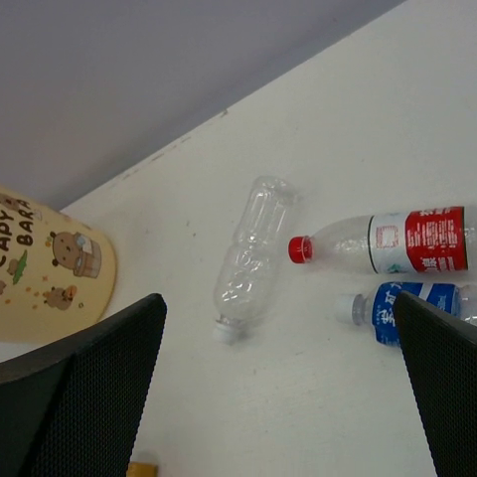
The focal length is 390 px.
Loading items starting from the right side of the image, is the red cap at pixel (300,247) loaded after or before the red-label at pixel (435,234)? After.
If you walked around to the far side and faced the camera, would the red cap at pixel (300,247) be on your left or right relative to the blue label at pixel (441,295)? Right.
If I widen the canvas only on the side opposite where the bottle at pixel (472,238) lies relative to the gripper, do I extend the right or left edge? Left.
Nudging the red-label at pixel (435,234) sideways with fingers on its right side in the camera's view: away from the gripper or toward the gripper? Toward the gripper.
